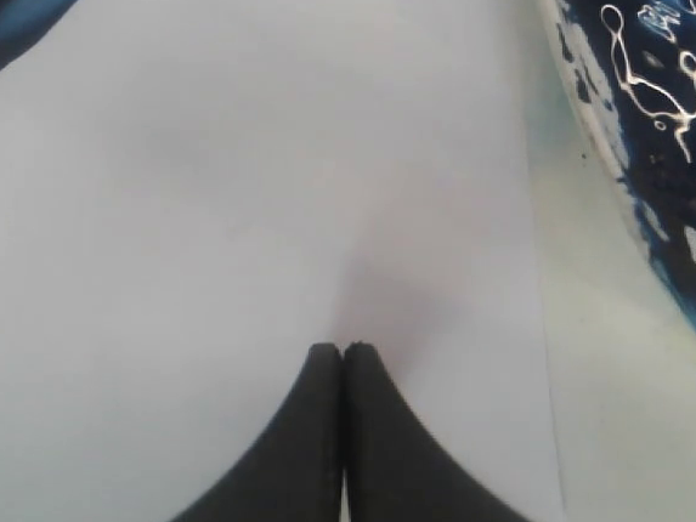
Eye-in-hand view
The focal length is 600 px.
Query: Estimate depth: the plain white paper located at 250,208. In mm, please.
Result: Roughly 136 millimeters
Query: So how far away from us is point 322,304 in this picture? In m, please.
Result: Roughly 0.135 meters
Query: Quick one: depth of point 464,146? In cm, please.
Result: Roughly 15.1 centimeters
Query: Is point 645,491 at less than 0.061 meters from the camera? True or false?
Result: False
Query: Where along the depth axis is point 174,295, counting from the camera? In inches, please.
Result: Roughly 5.1 inches
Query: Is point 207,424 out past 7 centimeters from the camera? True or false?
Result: True
